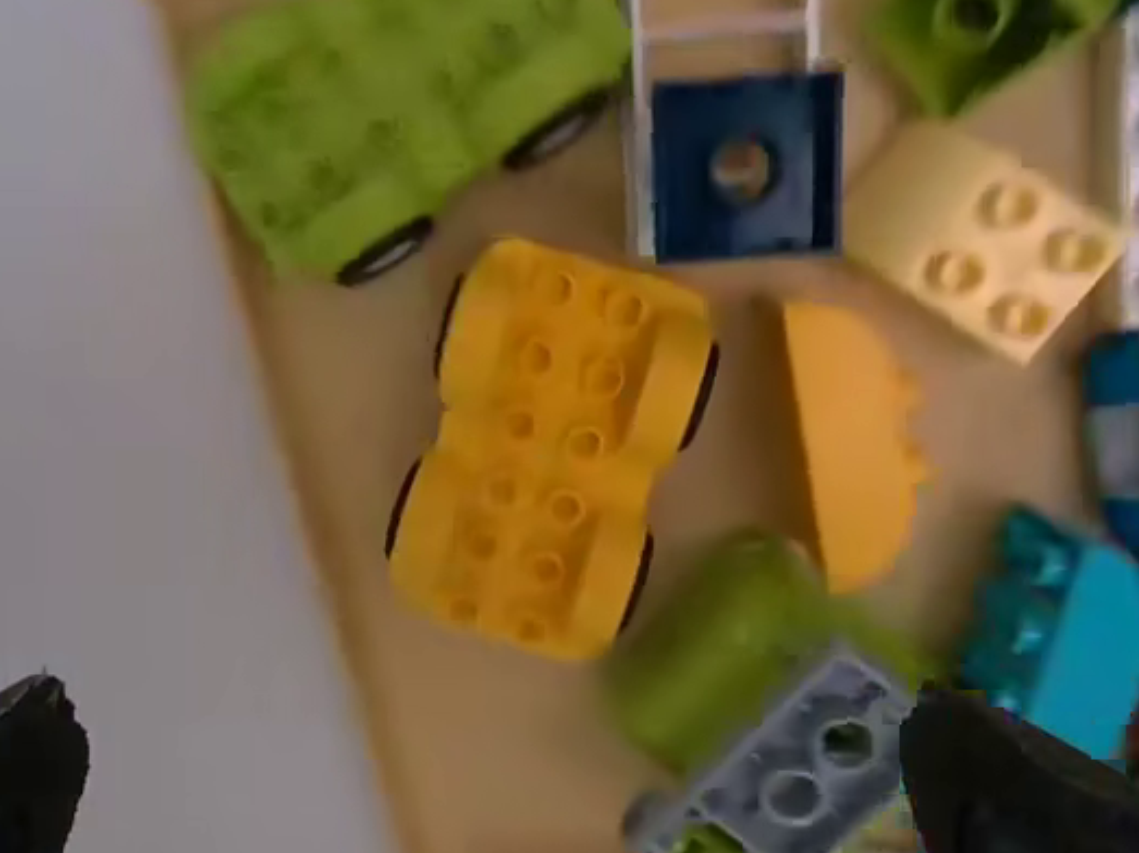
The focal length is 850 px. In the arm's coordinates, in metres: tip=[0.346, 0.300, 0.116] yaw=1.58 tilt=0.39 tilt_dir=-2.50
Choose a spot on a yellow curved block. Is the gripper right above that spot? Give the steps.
Yellow curved block: pixel (850, 444)
Where the gripper would land: (596, 499)
Gap right in the image ≈ 0.055 m
Gap up in the image ≈ 0.014 m
Image right, in the arm's axes = (cos(yaw), sin(yaw)) = (cos(1.58), sin(1.58)) = (-0.009, 1.000)
Image up, in the arm's axes = (-sin(yaw), cos(yaw)) = (-1.000, -0.009)
Move = gap right * image right + gap up * image up = 0.055 * (-0.009, 1.000) + 0.014 * (-1.000, -0.009) = (-0.014, 0.055) m
Goal = tip + move = (0.346, 0.300) + (-0.014, 0.055) = (0.332, 0.355) m
Length of the move = sqrt((-0.014)^2 + 0.055^2) = 0.057 m
Lined up (within 0.02 m)? 0.057 >= 0.02, so no
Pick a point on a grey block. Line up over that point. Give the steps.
Grey block: pixel (791, 777)
Where the gripper would land: (596, 499)
Gap right in the image ≈ 0.044 m
Gap up in the image ≈ -0.057 m
Image right, in the arm's axes = (cos(yaw), sin(yaw)) = (cos(1.58), sin(1.58)) = (-0.009, 1.000)
Image up, in the arm's axes = (-sin(yaw), cos(yaw)) = (-1.000, -0.009)
Move = gap right * image right + gap up * image up = 0.044 * (-0.009, 1.000) + (-0.057) * (-1.000, -0.009) = (0.057, 0.045) m
Goal = tip + move = (0.346, 0.300) + (0.057, 0.045) = (0.403, 0.345) m
Length of the move = sqrt(0.057^2 + 0.045^2) = 0.073 m
Already lined up (within 0.02 m)? 0.073 >= 0.02, so no
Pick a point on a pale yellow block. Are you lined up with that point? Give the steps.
Pale yellow block: pixel (985, 240)
Where the gripper would land: (596, 499)
Gap right in the image ≈ 0.082 m
Gap up in the image ≈ 0.058 m
Image right, in the arm's axes = (cos(yaw), sin(yaw)) = (cos(1.58), sin(1.58)) = (-0.009, 1.000)
Image up, in the arm's axes = (-sin(yaw), cos(yaw)) = (-1.000, -0.009)
Move = gap right * image right + gap up * image up = 0.082 * (-0.009, 1.000) + 0.058 * (-1.000, -0.009) = (-0.059, 0.081) m
Goal = tip + move = (0.346, 0.300) + (-0.059, 0.081) = (0.287, 0.381) m
Length of the move = sqrt((-0.059)^2 + 0.081^2) = 0.100 m
Lined up (within 0.02 m)? 0.100 >= 0.02, so no
